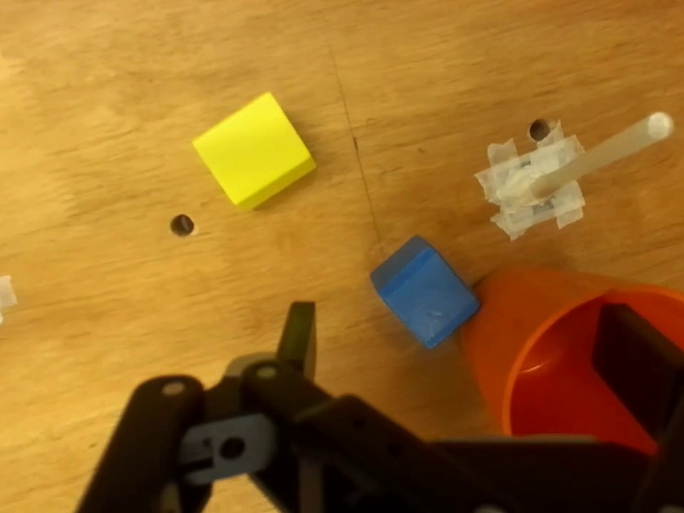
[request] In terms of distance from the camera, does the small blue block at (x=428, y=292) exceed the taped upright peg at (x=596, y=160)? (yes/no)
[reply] Yes
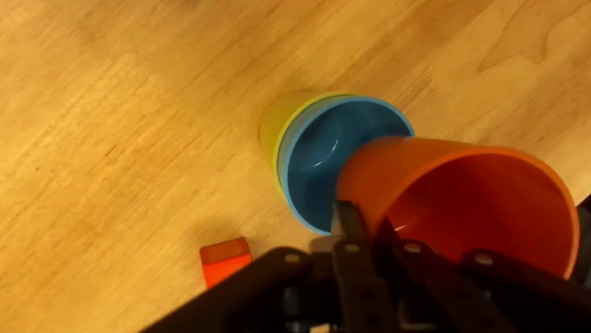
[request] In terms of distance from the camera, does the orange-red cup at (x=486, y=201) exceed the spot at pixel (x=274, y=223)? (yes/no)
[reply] No
